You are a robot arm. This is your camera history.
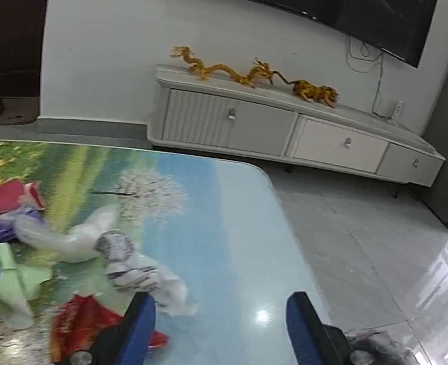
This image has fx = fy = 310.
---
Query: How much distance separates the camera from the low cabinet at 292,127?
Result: 1.40 meters
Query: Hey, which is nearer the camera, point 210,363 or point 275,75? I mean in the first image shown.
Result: Point 210,363
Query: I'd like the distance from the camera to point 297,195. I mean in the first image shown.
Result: 1.49 meters
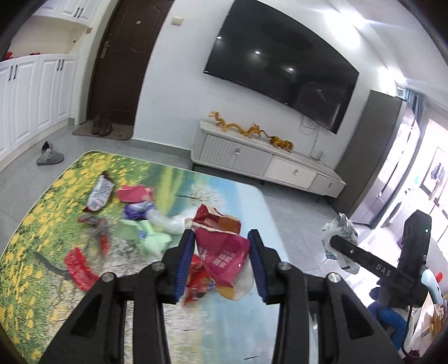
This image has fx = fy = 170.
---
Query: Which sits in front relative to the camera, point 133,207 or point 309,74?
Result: Point 133,207
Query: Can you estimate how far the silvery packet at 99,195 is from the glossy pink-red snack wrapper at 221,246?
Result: 0.29 meters
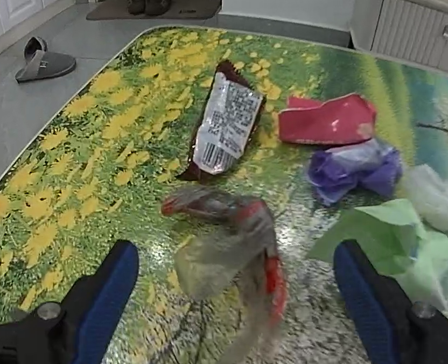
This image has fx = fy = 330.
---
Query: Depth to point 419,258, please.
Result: 0.15 meters
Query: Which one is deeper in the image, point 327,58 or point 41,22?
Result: Point 41,22
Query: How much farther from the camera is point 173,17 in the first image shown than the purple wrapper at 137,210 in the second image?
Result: 1.01 meters
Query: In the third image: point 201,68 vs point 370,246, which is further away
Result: Point 201,68
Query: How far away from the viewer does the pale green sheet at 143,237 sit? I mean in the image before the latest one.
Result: 0.23 meters
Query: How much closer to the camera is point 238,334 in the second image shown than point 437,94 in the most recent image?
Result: 0.12 meters
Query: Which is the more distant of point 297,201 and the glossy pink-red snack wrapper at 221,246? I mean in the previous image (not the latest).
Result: Point 297,201
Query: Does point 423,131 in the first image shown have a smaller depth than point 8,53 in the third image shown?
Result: Nope
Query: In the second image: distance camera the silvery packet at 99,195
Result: 0.28 meters
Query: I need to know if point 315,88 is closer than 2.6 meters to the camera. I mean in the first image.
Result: Yep
